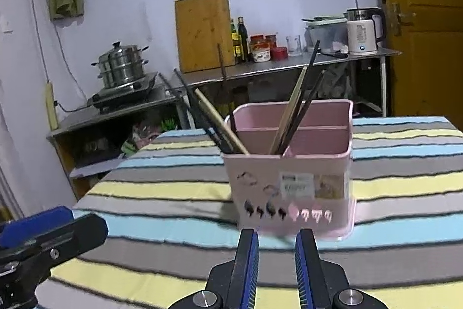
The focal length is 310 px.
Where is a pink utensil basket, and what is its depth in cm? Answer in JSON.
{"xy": [302, 188], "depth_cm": 33.1}
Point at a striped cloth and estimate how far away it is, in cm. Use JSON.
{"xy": [443, 236], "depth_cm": 30.7}
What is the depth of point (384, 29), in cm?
137.3
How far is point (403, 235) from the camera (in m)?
0.32
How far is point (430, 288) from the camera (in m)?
0.25
